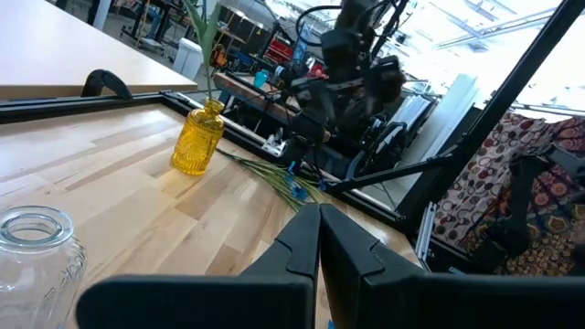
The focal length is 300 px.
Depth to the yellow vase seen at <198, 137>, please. 1.6 feet
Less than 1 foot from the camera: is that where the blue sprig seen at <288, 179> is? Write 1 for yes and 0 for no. 0
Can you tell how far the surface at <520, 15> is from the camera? 13.6 feet
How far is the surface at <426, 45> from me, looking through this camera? 16.0 feet
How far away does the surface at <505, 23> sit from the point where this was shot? 14.1 feet
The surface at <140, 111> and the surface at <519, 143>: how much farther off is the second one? 7.7 feet
